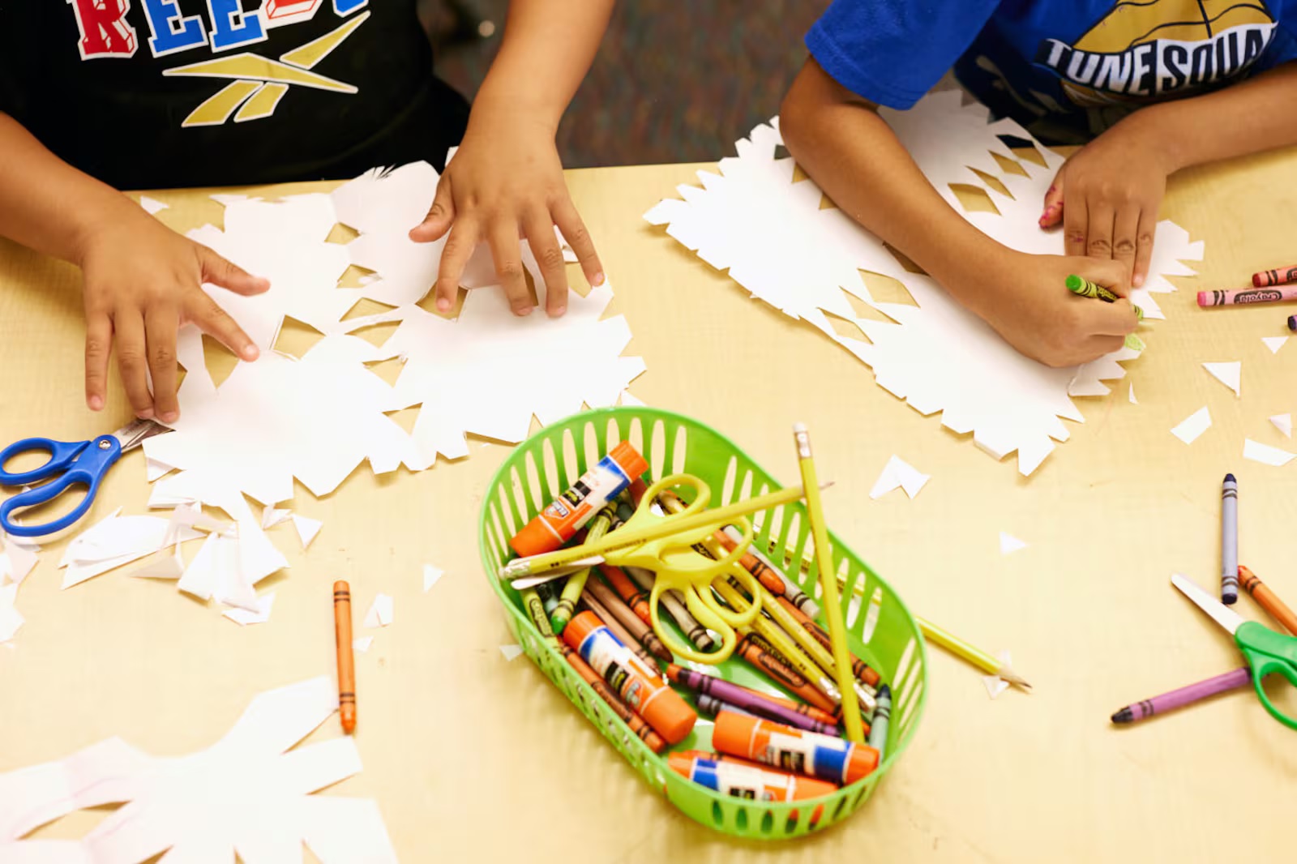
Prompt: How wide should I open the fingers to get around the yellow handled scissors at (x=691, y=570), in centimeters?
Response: 5.7 centimeters

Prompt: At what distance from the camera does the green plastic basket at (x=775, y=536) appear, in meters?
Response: 0.751 meters

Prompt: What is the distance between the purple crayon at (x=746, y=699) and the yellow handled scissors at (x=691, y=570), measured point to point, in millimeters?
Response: 68 millimeters

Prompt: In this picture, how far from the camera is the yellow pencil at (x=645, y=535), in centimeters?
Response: 68.8 centimeters

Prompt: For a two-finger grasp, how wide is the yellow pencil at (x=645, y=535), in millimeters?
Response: 7 millimeters

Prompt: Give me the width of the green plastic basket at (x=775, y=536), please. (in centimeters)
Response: 15.0 centimeters

